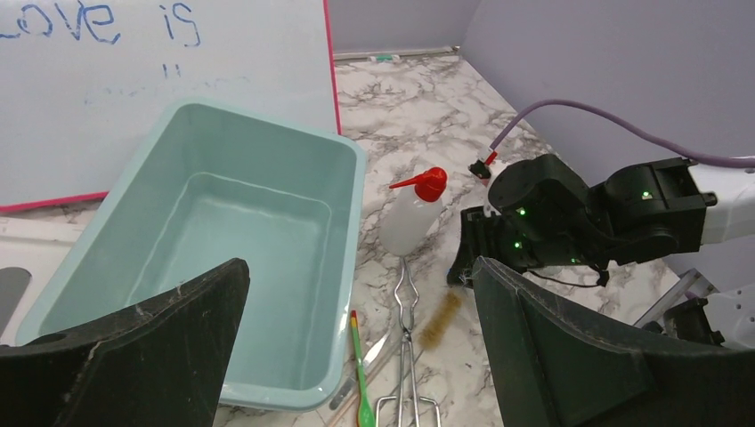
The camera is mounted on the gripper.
closest to claw, the bottle at (418, 206) or the teal bin at (239, 186) - The bottle.
the brown bristle brush at (431, 335) lateral side vs the fingertips - Right.
forward gap from fingertips along the gripper's axis to the brown bristle brush at (431, 335) - 11.4 centimeters.
